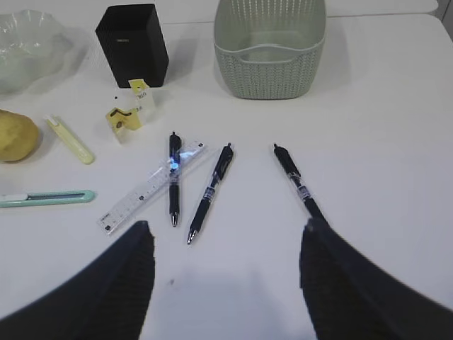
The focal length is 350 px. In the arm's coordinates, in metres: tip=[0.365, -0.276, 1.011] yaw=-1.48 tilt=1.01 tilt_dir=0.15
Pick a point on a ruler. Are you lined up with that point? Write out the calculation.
Ruler: pixel (144, 191)
Where the gripper would land, going straight down: (247, 326)
Offset right in the image: about -0.119 m
Offset up in the image: about 0.155 m
Image right, in the arm's axes = (cos(yaw), sin(yaw)) = (cos(-1.48), sin(-1.48)) = (0.091, -0.996)
Image up, in the arm's axes = (-sin(yaw), cos(yaw)) = (0.996, 0.091)
Move = offset right * image right + offset up * image up = -0.119 * (0.091, -0.996) + 0.155 * (0.996, 0.091) = (0.144, 0.133) m
New position = tip + move = (0.365, -0.276) + (0.144, 0.133) = (0.509, -0.143) m
Distance to move = sqrt(0.144^2 + 0.133^2) = 0.196 m
Lined up (within 0.02 m)? 0.196 >= 0.02, so no
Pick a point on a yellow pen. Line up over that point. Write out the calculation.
Yellow pen: pixel (69, 139)
Where the gripper would land, going straight down: (247, 326)
Offset right in the image: about -0.237 m
Offset up in the image: about 0.250 m
Image right, in the arm's axes = (cos(yaw), sin(yaw)) = (cos(-1.48), sin(-1.48)) = (0.091, -0.996)
Image up, in the arm's axes = (-sin(yaw), cos(yaw)) = (0.996, 0.091)
Move = offset right * image right + offset up * image up = -0.237 * (0.091, -0.996) + 0.250 * (0.996, 0.091) = (0.227, 0.259) m
New position = tip + move = (0.365, -0.276) + (0.227, 0.259) = (0.592, -0.017) m
Distance to move = sqrt(0.227^2 + 0.259^2) = 0.344 m
Lined up before moving (within 0.02 m)? 0.344 >= 0.02, so no
